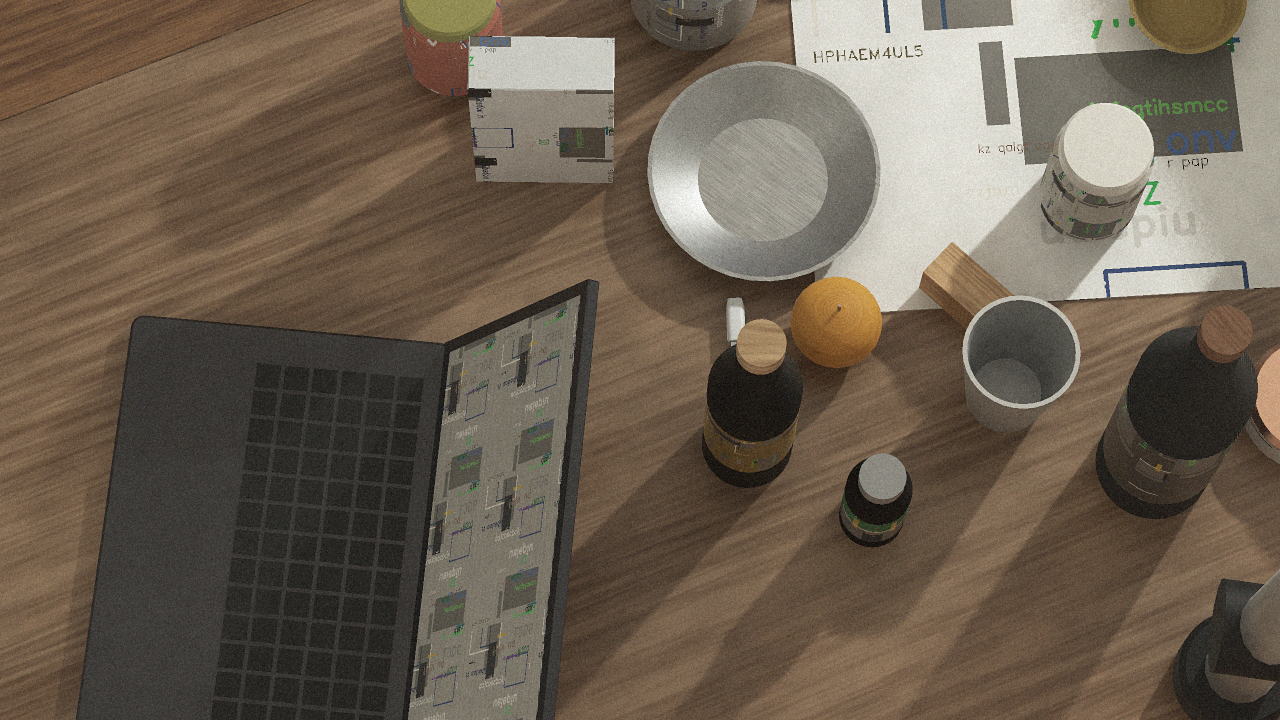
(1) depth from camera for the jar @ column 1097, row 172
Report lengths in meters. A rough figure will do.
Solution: 2.4 metres
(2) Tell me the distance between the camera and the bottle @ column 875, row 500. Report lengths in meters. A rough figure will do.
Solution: 2.3 metres
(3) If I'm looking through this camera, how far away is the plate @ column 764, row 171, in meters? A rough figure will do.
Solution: 2.5 metres
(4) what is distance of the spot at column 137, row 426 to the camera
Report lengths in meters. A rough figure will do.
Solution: 2.4 metres
